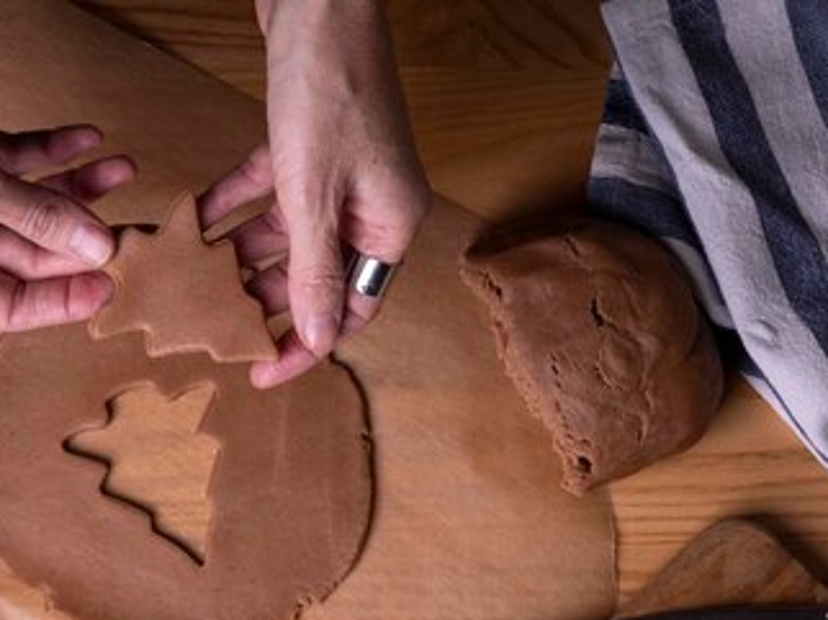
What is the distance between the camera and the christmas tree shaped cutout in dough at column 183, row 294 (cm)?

87.7 centimeters or so.

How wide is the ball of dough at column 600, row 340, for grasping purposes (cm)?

Just about 11.2 centimeters.

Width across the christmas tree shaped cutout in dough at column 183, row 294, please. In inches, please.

2.1 inches or so.

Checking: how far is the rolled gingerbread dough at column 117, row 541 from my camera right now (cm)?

It's about 90.9 centimeters away.

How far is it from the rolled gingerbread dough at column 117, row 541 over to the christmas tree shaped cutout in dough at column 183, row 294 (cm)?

approx 11.0 centimeters

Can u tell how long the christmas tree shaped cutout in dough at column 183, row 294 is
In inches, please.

3.1 inches or so.

